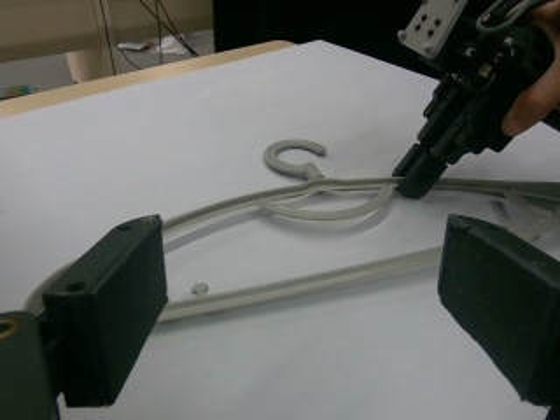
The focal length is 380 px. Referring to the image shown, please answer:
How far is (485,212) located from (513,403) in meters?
0.172

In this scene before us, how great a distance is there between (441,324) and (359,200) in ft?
0.411

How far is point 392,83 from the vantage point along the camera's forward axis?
55.5 centimetres

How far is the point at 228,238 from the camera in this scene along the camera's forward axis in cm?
27.9

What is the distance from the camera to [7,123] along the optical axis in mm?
381

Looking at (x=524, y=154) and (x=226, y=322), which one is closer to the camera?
(x=226, y=322)

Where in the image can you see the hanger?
(296, 284)

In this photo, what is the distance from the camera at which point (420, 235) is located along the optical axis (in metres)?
0.301

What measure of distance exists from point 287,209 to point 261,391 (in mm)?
144

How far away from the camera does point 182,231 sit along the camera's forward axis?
0.922 ft

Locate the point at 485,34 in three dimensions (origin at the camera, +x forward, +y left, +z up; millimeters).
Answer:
(246, -133, 114)

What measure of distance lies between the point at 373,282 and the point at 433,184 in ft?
0.384

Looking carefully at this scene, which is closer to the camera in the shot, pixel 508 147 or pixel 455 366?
pixel 455 366

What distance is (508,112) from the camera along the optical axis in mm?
263

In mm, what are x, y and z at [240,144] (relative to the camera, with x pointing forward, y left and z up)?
(385, 40, 67)

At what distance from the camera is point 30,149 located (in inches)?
13.69

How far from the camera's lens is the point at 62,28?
1441 mm

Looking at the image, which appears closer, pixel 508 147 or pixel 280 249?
pixel 280 249
